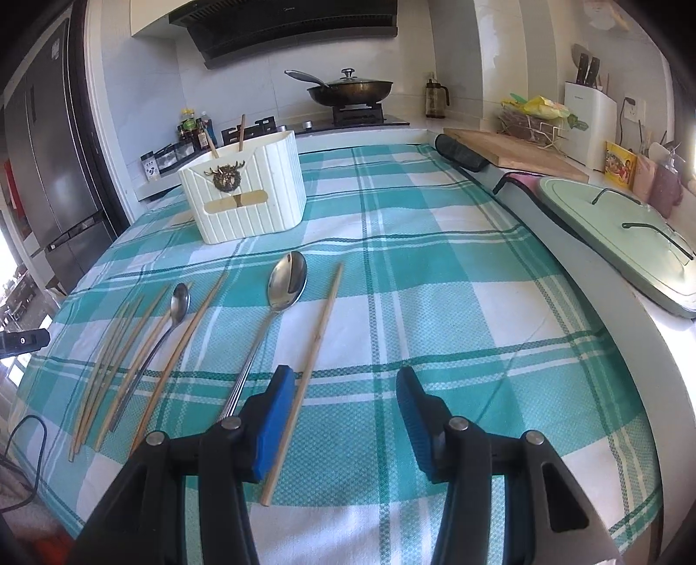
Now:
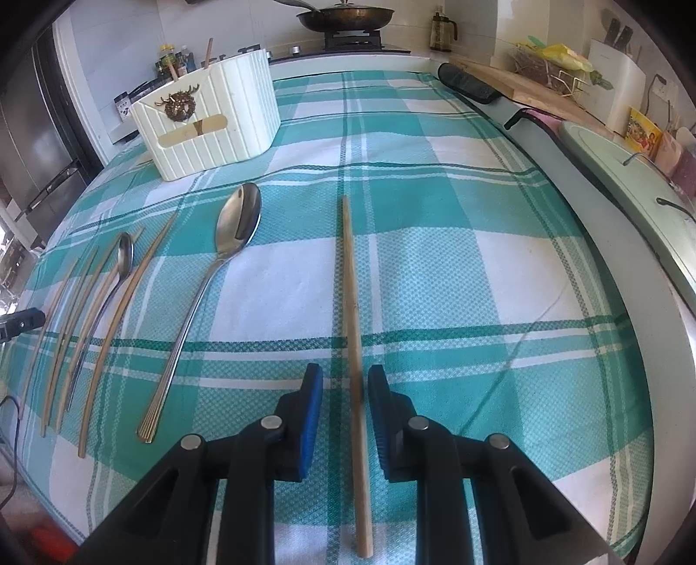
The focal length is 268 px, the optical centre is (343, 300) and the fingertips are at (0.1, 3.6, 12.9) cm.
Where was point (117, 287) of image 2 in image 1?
[172, 329]
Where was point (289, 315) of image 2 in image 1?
[338, 351]
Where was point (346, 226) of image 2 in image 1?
[374, 286]
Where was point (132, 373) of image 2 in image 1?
[194, 398]
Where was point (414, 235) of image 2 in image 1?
[426, 290]
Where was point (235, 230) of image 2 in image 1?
[286, 288]
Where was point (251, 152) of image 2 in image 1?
[286, 225]
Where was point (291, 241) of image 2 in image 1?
[332, 298]
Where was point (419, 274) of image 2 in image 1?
[432, 317]
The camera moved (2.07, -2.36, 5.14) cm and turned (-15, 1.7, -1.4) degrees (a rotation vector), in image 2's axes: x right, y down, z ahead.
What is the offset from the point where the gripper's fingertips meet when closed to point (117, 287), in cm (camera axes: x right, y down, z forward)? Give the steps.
Same point in image 1: (172, 329)
Lens distortion: too large to triangulate
Depth by eye ~ 18.0 cm
Right of the camera ~ -20.7 cm
Down from the camera ~ -1.3 cm
From the fingertips = (right, down, depth) - fingertips = (-20.7, -1.3, 18.0) - (0.1, 3.6, 12.9) = (-20.8, -4.9, 5.1) cm
Between the fingers? no
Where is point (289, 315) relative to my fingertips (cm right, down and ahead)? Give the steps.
Same point in image 1: (338, 351)
Lens distortion: small
Corrected for the turn = (338, 351) rotated by (15, -1.7, 1.4) degrees = (330, 280)
Disparity in x = 330 - 289 = 41 px
Pixels from centre = 330 - 343 = -13 px
Depth = (focal length * move right - pixels from centre * move ahead) / disparity = (268 * 2.07 - (-13) * 5.14) / 41 = (554.76 - (-66.82)) / 41 = 621.58 / 41 = 15.2 cm
Right of the camera = (x - centre x) * depth / focal length = (289 - 343) * 15.2 / 268 = -3.1 cm
Down from the camera = (y - centre y) * depth / focal length = (315 - 300) * 15.2 / 268 = 0.9 cm
From the fingertips = (right, down, depth) - fingertips = (-3.1, 0.9, 15.2) - (0.1, 3.6, 12.9) = (-3.2, -2.7, 2.3) cm
Between the fingers? no
